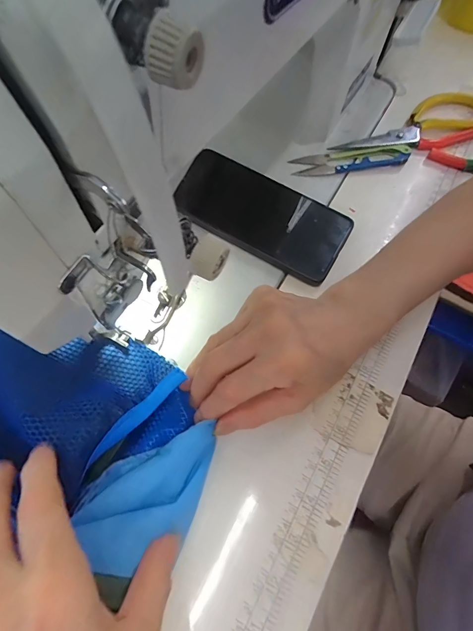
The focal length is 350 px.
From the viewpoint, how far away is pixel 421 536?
38.9cm

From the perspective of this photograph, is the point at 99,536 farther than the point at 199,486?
No

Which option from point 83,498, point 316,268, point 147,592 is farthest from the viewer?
point 316,268

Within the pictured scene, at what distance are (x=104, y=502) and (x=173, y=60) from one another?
0.216m

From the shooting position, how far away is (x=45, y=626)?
121mm

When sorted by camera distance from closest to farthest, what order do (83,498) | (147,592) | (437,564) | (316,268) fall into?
1. (147,592)
2. (83,498)
3. (316,268)
4. (437,564)

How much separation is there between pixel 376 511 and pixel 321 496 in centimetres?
26.2

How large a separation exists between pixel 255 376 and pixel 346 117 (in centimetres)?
32.9

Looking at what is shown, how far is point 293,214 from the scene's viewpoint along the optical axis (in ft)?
1.059

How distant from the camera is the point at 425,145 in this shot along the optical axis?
0.373 meters

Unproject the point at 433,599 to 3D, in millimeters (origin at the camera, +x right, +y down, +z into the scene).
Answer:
(187, 270, 335)

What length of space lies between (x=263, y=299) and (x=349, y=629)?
364 mm

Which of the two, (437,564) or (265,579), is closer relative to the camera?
(265,579)

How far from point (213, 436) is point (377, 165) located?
1.005ft

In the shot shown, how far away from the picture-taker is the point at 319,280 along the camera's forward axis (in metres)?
0.300

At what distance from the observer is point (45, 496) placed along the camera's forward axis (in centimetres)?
16.5

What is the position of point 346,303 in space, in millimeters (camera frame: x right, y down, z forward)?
(79, -9, 255)

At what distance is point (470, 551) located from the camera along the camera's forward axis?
0.331 meters

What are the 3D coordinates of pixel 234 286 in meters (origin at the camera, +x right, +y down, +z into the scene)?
(-0.001, -0.025, 0.304)

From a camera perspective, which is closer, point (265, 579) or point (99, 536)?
point (99, 536)

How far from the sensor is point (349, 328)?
240mm

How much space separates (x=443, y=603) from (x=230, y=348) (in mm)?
328

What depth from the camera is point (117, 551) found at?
0.187 m
